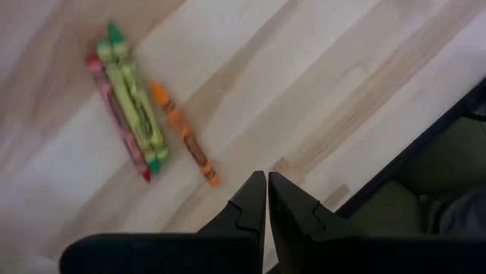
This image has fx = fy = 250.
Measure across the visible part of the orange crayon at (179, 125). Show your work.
Physical size: about 9.1 cm
Edge pixels: (153, 81), (215, 186)
Size in the image = sqrt((215 - 153)^2 + (186 - 81)^2) = 122 px
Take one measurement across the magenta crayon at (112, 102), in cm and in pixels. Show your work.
Physical size: about 8.9 cm
Edge pixels: (89, 54), (149, 180)
Size in the image = sqrt((149 - 89)^2 + (180 - 54)^2) = 140 px
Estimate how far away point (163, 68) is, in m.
0.159
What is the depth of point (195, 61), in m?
0.162
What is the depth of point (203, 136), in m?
0.183
